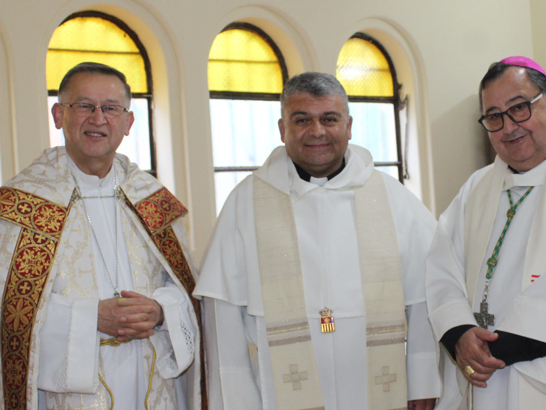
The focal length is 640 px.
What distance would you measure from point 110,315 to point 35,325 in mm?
282

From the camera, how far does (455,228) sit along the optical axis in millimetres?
2561

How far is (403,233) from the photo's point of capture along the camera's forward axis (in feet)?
9.05

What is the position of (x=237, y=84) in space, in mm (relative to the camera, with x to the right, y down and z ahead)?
(-348, -1201, 6413)

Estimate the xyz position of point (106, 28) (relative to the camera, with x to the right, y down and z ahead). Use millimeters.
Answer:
(-1480, -1567, 5792)

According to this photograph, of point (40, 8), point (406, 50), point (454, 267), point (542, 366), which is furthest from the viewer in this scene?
point (406, 50)

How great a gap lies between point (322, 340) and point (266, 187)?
701mm

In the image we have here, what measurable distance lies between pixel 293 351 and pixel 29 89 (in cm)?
355

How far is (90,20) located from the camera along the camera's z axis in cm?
571

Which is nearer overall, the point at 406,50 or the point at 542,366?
the point at 542,366

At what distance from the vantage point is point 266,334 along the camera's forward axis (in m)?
2.57

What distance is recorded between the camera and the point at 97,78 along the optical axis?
2.57 meters

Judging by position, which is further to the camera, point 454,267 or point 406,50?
point 406,50

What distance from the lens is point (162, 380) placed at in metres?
2.57

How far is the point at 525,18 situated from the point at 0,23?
20.4ft

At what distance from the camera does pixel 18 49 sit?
5.04 metres

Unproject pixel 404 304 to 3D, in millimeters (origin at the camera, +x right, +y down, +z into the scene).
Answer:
(550, 417, 2637)

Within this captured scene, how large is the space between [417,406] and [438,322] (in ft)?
1.56

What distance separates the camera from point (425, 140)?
7.22 meters

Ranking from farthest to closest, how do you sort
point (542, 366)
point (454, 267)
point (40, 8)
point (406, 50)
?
point (406, 50) > point (40, 8) > point (454, 267) > point (542, 366)

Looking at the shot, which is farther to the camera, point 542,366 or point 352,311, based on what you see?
point 352,311

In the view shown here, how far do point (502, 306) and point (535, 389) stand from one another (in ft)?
0.99

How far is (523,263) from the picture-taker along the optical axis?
7.07 feet
